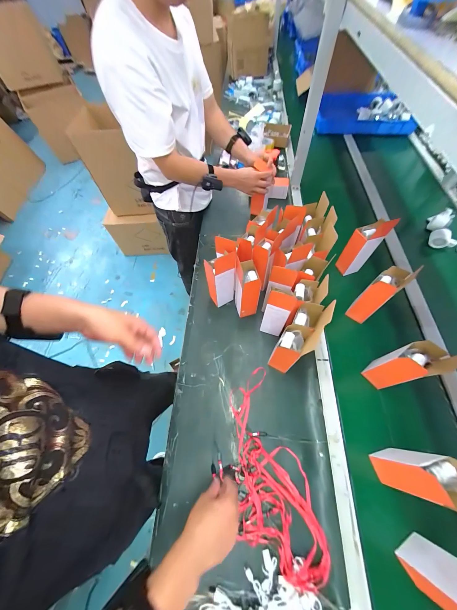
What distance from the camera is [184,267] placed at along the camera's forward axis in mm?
1190

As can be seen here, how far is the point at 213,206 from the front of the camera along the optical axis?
0.980m

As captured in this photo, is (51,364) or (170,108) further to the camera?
(170,108)

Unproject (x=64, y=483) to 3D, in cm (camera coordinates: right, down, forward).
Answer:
(-18.3, 19.8, 24.1)

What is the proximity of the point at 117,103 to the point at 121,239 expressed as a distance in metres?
1.340

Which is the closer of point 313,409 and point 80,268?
point 313,409

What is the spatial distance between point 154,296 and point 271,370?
4.458 feet

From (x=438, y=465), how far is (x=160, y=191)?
1.077 meters

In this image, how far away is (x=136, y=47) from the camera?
0.495m

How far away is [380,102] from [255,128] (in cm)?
63.5

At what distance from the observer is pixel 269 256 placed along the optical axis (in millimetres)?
627

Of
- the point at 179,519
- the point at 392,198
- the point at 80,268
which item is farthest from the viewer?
the point at 80,268

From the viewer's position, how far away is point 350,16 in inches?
21.40

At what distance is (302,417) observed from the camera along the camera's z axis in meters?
0.575

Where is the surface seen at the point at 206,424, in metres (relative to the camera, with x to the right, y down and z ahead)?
(-0.059, 0.315, 0.575)

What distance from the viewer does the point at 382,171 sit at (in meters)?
1.211

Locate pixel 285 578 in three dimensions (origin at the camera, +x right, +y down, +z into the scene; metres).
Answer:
(0.112, 0.537, 0.428)

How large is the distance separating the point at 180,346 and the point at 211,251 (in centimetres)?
84.7

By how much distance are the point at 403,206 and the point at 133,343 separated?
1510 mm

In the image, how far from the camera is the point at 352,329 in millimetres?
825

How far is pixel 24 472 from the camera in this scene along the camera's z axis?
211mm

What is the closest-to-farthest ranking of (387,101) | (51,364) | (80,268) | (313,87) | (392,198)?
(51,364) < (313,87) < (387,101) < (392,198) < (80,268)
